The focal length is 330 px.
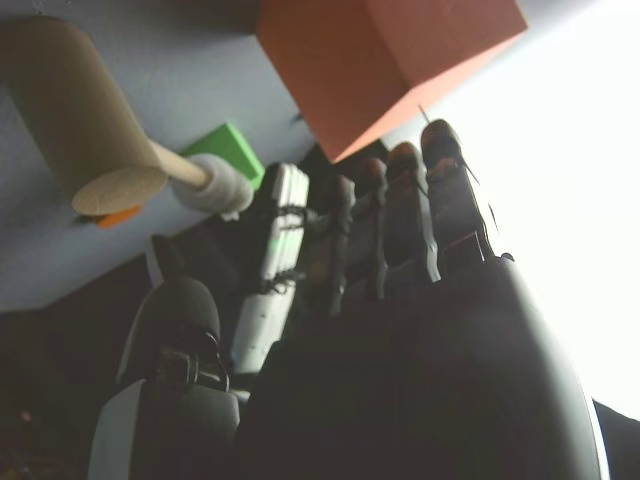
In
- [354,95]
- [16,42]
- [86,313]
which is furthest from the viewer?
[86,313]

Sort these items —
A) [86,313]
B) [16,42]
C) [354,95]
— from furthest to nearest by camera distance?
1. [86,313]
2. [354,95]
3. [16,42]

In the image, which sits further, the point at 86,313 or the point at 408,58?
the point at 86,313

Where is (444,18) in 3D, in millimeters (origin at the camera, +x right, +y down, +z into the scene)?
(52, -121, 167)

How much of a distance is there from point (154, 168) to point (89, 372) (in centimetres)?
76.5

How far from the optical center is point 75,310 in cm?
68.9

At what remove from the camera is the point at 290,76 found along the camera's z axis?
0.742ft

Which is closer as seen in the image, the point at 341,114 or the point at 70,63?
the point at 70,63

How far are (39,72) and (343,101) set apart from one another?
141mm

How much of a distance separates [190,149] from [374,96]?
24.8 centimetres

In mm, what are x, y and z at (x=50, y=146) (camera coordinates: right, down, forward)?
(-116, -43, 129)

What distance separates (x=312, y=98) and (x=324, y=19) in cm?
5.2

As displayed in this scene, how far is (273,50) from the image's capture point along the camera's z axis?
225 millimetres

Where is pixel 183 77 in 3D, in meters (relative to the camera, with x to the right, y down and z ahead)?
(-0.110, -0.124, 0.227)

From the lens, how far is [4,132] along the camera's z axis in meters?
0.173

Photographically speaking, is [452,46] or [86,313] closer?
[452,46]

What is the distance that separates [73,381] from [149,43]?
2.549 feet

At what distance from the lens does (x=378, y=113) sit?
179 mm

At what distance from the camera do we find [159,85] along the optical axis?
0.720 ft

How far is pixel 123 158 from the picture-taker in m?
0.133

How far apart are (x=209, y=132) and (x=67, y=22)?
8.21 inches

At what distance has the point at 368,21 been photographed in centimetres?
15.3

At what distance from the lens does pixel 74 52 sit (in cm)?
13.6
